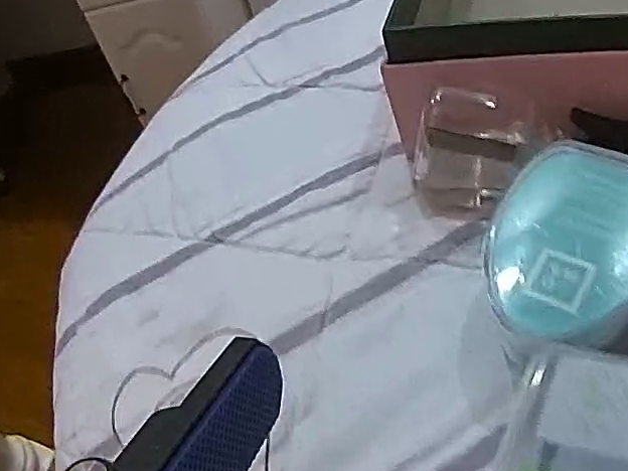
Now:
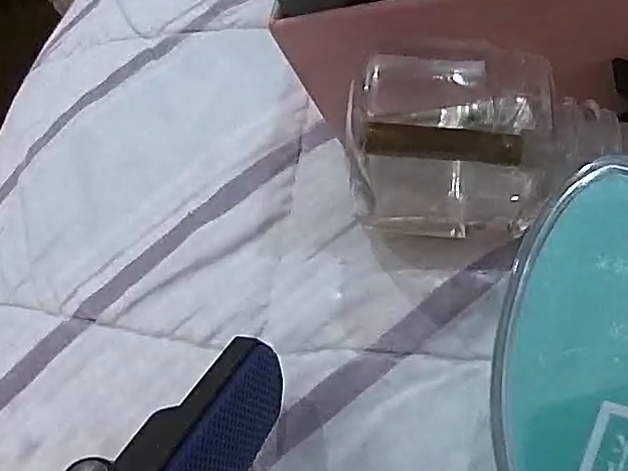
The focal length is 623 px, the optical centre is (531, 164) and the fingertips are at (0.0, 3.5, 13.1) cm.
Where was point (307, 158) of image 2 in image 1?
[384, 162]
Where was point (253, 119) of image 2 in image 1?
[349, 138]
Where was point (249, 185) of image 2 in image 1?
[345, 172]
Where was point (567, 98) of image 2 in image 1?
[543, 124]
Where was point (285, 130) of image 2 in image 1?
[371, 145]
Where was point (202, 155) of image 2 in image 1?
[312, 155]
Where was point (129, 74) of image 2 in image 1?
[260, 106]
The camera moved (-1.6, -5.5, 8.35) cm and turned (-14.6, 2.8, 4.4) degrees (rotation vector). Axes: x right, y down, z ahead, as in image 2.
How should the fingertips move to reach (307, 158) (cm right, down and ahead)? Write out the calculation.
Same point in image 1: (384, 162)
Lens distortion: small
With the camera's turn undone = (384, 162) rotated by (14.6, -2.8, -4.4) degrees = (340, 12)
Shift in y = 12 − 158 = -146 px
Pixels from centre = 12 − 164 = -152 px
Depth = (focal length × move down − pixels from centre × move ahead) / shift = (623 × (-5.5) − (-152) × 8.35) / (-146) = (-3426.5 − (-1269.2)) / (-146) = -2157.3 / (-146) = 14.8 cm
Right of the camera ≈ -5.6 cm
Down from the camera ≈ -0.1 cm
From the fingertips = (right, down, depth) − fingertips = (-5.6, -0.1, 14.8) − (0.0, 3.5, 13.1) = (-5.6, -3.6, 1.7) cm
Would the fingertips close on that exact spot? no
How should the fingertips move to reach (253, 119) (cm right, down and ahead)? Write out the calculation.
Same point in image 1: (349, 138)
Lens distortion: large, but it mostly cancels out here
With the camera's turn undone = (349, 138) rotated by (14.6, -2.8, -4.4) degrees = (299, -12)
Shift in y = -12 − 119 = -131 px
Pixels from centre = -12 − 164 = -176 px
Depth = (focal length × move down − pixels from centre × move ahead) / shift = (623 × (-5.5) − (-176) × 8.35) / (-131) = (-3426.5 − (-1469.6)) / (-131) = -1956.9 / (-131) = 14.9 cm
Right of the camera ≈ -7.2 cm
Down from the camera ≈ -1.2 cm
From the fingertips = (right, down, depth) − fingertips = (-7.2, -1.2, 14.9) − (0.0, 3.5, 13.1) = (-7.2, -4.7, 1.8) cm
Would the fingertips close on that exact spot? no
